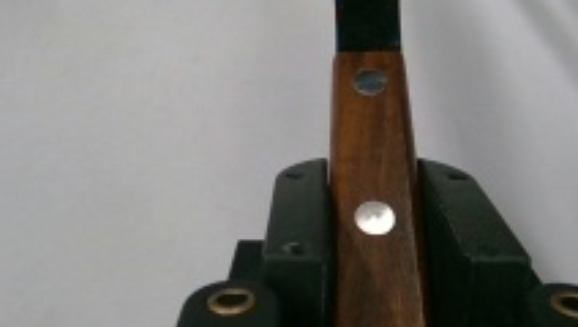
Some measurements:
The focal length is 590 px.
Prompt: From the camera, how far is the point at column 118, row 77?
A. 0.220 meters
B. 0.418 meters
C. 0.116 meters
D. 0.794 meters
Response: A

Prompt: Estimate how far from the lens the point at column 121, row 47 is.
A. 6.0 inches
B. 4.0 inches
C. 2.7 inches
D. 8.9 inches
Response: D

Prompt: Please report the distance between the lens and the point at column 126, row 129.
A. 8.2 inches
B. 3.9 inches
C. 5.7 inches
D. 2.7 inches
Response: A

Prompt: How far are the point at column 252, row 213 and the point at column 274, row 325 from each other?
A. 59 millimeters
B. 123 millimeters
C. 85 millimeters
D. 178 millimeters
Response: B

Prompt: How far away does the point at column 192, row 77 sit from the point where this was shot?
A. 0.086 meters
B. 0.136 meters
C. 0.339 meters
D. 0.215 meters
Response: D

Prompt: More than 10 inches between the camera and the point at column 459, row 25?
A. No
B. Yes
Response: A

